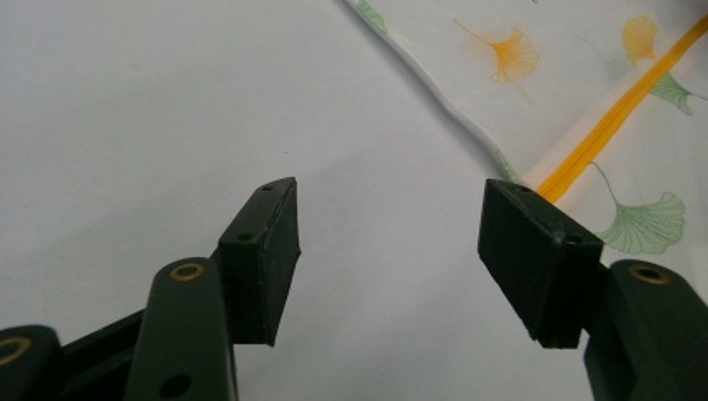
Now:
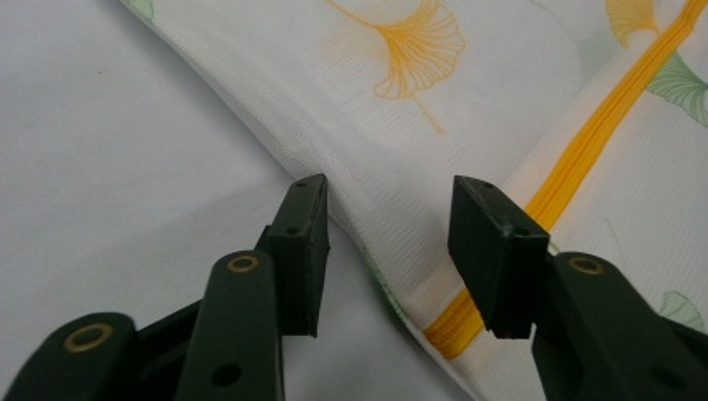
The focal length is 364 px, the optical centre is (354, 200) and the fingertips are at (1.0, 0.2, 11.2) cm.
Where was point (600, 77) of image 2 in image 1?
[620, 83]
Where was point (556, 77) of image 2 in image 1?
[593, 80]
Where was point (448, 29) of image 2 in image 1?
[529, 48]
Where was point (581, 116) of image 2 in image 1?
[609, 103]
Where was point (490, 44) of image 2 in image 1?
[553, 58]
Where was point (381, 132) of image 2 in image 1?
[495, 100]
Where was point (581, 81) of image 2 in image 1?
[609, 84]
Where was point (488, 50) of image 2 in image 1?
[552, 61]
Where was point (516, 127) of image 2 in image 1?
[571, 105]
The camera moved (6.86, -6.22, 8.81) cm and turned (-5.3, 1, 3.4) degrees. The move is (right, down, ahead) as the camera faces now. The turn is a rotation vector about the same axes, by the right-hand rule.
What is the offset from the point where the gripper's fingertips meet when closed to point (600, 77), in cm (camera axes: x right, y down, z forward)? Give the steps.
Same point in image 1: (620, 83)
Lens distortion: small
With the camera's turn undone = (620, 83) rotated by (5.3, -1, -3.4) degrees = (611, 30)
Shift in y = 30 - 77 = -47 px
Pixels from centre = 30 - 200 = -170 px
Depth = (focal length × move down - pixels from centre × move ahead) / shift = (364 × (-6.22) - (-170) × 8.81) / (-47) = (-2264.08 - (-1497.7)) / (-47) = -766.38 / (-47) = 16.3 cm
Right of the camera ≈ 11.2 cm
Down from the camera ≈ -5.5 cm
From the fingertips = (right, down, depth) - fingertips = (11.2, -5.5, 16.3) - (1.0, 0.2, 11.2) = (10.2, -5.7, 5.1) cm
If I closed now, would that point be between the fingertips? no
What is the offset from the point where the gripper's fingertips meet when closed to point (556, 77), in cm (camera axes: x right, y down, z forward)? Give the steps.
Same point in image 1: (593, 80)
Lens distortion: small
With the camera's turn undone = (593, 80) rotated by (5.3, -1, -3.4) degrees = (584, 29)
Shift in y = 29 - 77 = -48 px
Pixels from centre = 29 - 200 = -171 px
Depth = (focal length × move down - pixels from centre × move ahead) / shift = (364 × (-6.22) - (-171) × 8.81) / (-48) = (-2264.08 - (-1506.51)) / (-48) = -757.57 / (-48) = 15.8 cm
Right of the camera = (x - centre x) × depth / focal length = (556 - 354) × 15.8 / 364 = 8.8 cm
Down from the camera = (y - centre y) × depth / focal length = (77 - 200) × 15.8 / 364 = -5.3 cm
From the fingertips = (right, down, depth) - fingertips = (8.8, -5.3, 15.8) - (1.0, 0.2, 11.2) = (7.8, -5.5, 4.6) cm
If I closed now, would that point be between the fingertips? no
